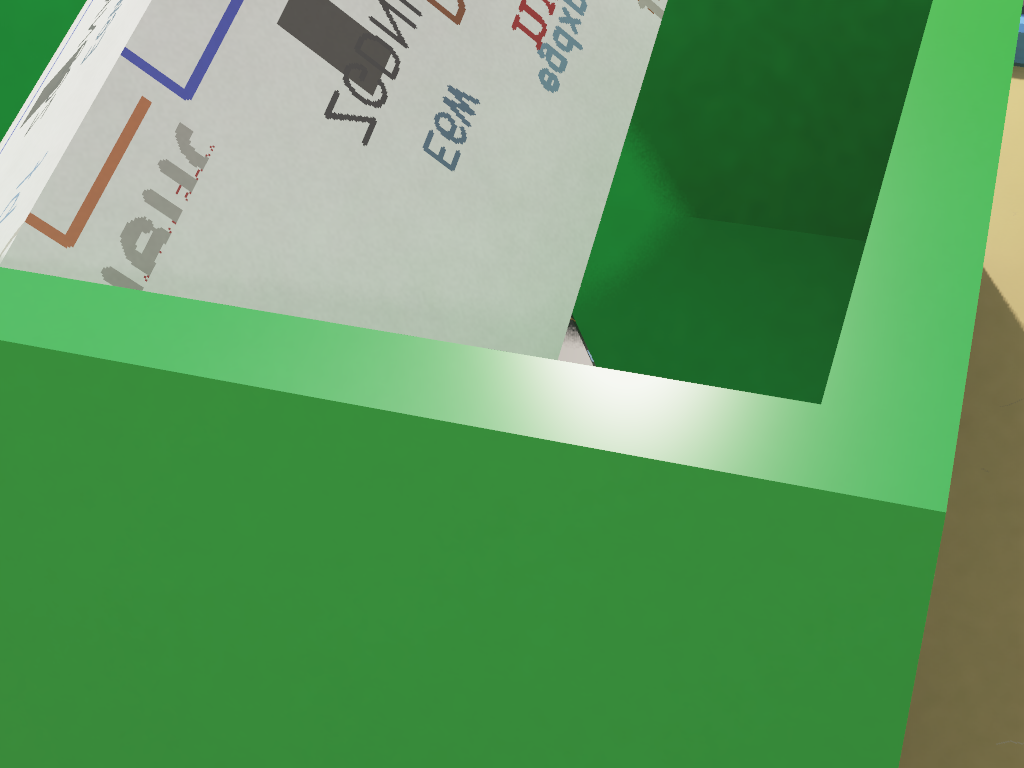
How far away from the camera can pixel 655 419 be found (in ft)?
0.432

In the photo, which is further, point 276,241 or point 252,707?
point 276,241

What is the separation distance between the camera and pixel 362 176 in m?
0.207

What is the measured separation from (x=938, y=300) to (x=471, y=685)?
58 millimetres

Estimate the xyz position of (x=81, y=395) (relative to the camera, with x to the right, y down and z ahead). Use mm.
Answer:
(-41, 1, 145)

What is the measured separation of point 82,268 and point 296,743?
59 millimetres

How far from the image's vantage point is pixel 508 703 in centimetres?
15.0

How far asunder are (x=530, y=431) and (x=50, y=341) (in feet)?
0.155

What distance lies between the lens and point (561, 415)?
5.21 inches

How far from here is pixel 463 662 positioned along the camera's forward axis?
149mm

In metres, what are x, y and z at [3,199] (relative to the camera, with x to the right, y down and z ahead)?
(-0.067, -0.024, 0.204)

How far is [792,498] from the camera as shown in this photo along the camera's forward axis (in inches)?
4.92

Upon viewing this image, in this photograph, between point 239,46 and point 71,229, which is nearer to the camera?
point 71,229

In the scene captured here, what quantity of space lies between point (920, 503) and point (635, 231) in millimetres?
276

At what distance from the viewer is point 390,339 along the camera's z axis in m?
0.143

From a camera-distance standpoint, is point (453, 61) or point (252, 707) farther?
point (453, 61)

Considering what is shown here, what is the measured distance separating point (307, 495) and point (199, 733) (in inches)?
1.63

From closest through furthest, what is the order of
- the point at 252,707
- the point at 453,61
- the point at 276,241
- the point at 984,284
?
the point at 252,707
the point at 276,241
the point at 453,61
the point at 984,284

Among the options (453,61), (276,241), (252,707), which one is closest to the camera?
(252,707)

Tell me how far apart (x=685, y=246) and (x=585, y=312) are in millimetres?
40

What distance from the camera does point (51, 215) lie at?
6.95 inches

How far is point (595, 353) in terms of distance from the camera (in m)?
0.348

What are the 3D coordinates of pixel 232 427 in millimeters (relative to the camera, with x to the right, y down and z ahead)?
(-26, 4, 141)
